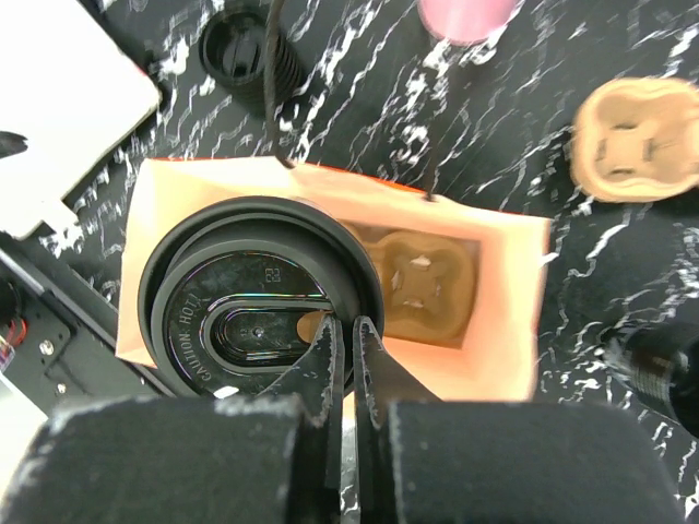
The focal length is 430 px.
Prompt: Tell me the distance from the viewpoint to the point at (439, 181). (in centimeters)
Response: It's roughly 46.8 centimeters from the lens.

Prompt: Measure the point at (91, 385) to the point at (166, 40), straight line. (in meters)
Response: It comes to 0.434 meters.

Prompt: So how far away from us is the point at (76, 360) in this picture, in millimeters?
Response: I'd say 529 millimeters.

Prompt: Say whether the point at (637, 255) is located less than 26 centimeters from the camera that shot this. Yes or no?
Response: no

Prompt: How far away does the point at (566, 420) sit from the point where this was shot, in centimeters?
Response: It's roughly 3.3 centimeters from the lens.

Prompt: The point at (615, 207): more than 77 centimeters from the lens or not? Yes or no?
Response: no

